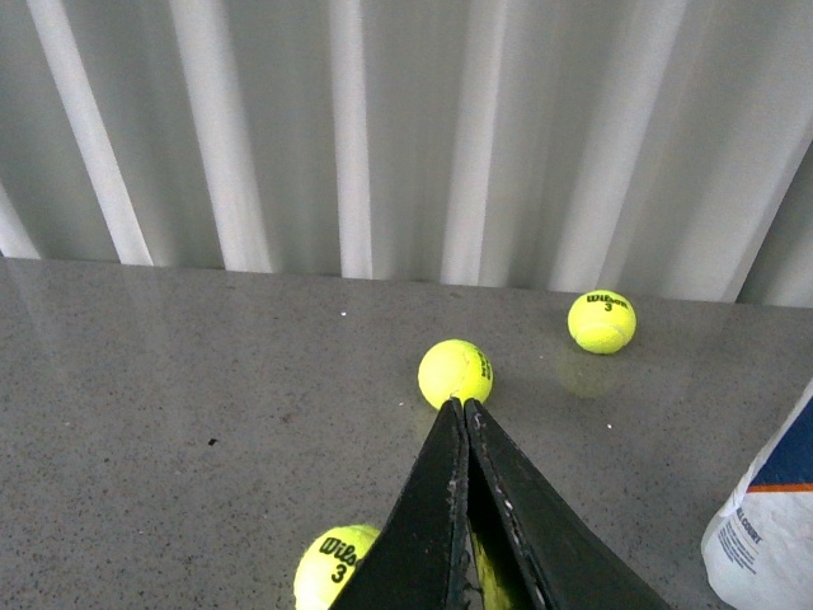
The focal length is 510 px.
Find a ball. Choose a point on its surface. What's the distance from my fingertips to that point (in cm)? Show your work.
Where the fingertips would meet: at (450, 419), depth ≈ 10.2 cm
Ball: at (602, 314), depth ≈ 52.8 cm
Forward = object depth - fingertip depth = 52.8 - 10.2 = 42.6 cm
Right of the fingertips ≈ 19.7 cm
Down from the fingertips ≈ -1.9 cm
Straight-line distance = √(forward² + right² + down²) = √(42.6² + 19.7² + (-1.9)²) = 47.0 cm
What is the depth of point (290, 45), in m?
0.533
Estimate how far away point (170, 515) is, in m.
0.370
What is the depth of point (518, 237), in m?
0.638
